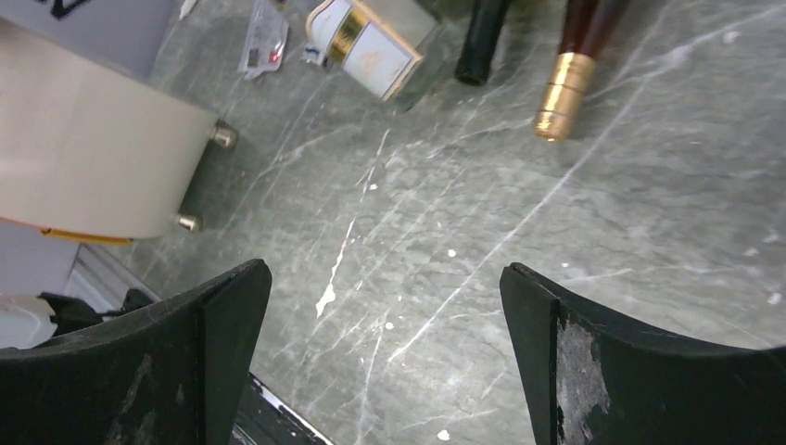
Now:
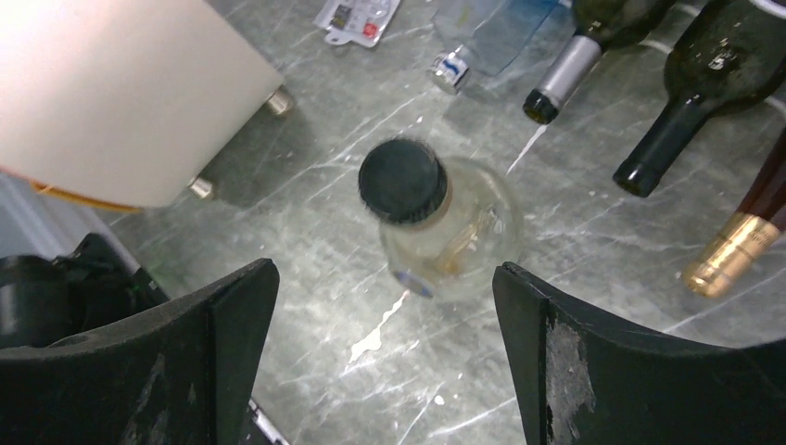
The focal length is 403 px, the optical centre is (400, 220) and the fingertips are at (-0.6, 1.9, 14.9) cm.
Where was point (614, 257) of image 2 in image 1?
[492, 146]
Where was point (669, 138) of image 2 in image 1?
[482, 27]
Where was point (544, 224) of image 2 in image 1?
[431, 144]
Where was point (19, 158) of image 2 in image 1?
[16, 209]
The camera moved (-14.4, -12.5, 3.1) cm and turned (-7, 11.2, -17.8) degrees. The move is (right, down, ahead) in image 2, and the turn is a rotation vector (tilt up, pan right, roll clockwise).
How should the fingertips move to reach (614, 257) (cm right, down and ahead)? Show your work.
In image 1: (492, 146)
Lens distortion: small
Corrected for the turn = (492, 146) rotated by (7, -11.2, 17.8) degrees = (440, 117)
Shift in x = 440 − 614 = -174 px
Pixels from centre = 440 − 400 = 40 px
Depth = (focal length × move right − pixels from centre × move ahead) ÷ shift = (403 × (-14.4) − 40 × 3.1) ÷ (-174) = (-5803.2 − 124) ÷ (-174) = -5927.2 ÷ (-174) = 34.1 cm
Right of the camera = (x − centre x) × depth ÷ focal length = (614 − 400) × 34.1 ÷ 403 = 18.1 cm
Down from the camera = (y − centre y) × depth ÷ focal length = (257 − 220) × 34.1 ÷ 403 = 3.1 cm
From the fingertips = (right, down, depth) − fingertips = (18.1, 3.1, 34.1) − (-0.6, 1.9, 14.9) = (18.7, 1.2, 19.2) cm
Would the fingertips close on that exact spot? no
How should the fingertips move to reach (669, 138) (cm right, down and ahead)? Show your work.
In image 1: (482, 27)
Lens distortion: small
Corrected for the turn = (482, 27) rotated by (7, -11.2, 17.8) degrees = (470, -5)
Shift in x = 470 − 669 = -199 px
Pixels from centre = 470 − 400 = 70 px
Depth = (focal length × move right − pixels from centre × move ahead) ÷ shift = (403 × (-14.4) − 70 × 3.1) ÷ (-199) = (-5803.2 − 217) ÷ (-199) = -6020.2 ÷ (-199) = 30.3 cm
Right of the camera ≈ 20.5 cm
Down from the camera ≈ -6.2 cm
From the fingertips = (right, down, depth) − fingertips = (20.5, -6.2, 30.3) − (-0.6, 1.9, 14.9) = (21.1, -8.1, 15.4) cm
Would the fingertips close on that exact spot? no
